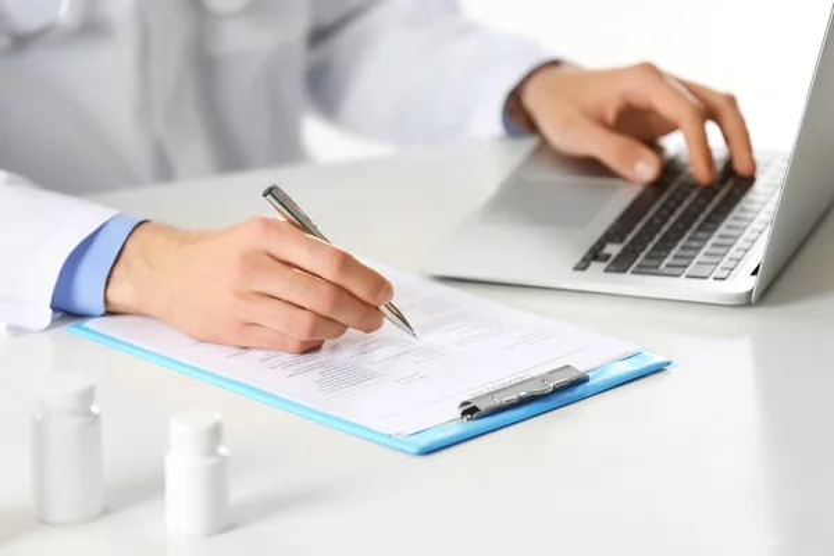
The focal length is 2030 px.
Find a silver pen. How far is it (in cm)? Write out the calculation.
Pixel: (313, 231)
Opposite edges: (267, 188), (416, 337)
Span in the image = sqrt((416 - 267)^2 + (337 - 188)^2) = 211 px
Physical span ≈ 13.6 cm
Distance from the camera = focal length * physical span / span in the image = 2030 * 13.6 / 211 = 130.8 cm
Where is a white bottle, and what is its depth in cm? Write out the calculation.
Pixel: (67, 451)
Opposite edges: (66, 373), (67, 524)
Span in the image = sqrt((67 - 66)^2 + (524 - 373)^2) = 151 px
Physical span ≈ 8.2 cm
Distance from the camera = focal length * physical span / span in the image = 2030 * 8.2 / 151 = 110.2 cm
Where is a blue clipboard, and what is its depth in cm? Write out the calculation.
Pixel: (428, 435)
Opposite edges: (70, 327), (662, 369)
Span in the image = sqrt((662 - 70)^2 + (369 - 327)^2) = 593 px
Physical span ≈ 36.0 cm
Distance from the camera = focal length * physical span / span in the image = 2030 * 36.0 / 593 = 123.2 cm
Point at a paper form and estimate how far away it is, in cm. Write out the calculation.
Pixel: (395, 360)
Opposite edges: (91, 327), (637, 348)
Span in the image = sqrt((637 - 91)^2 + (348 - 327)^2) = 546 px
Physical span ≈ 35.1 cm
Distance from the camera = focal length * physical span / span in the image = 2030 * 35.1 / 546 = 130.5 cm
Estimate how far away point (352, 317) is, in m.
1.311
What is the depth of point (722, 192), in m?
1.627
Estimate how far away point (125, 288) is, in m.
1.393
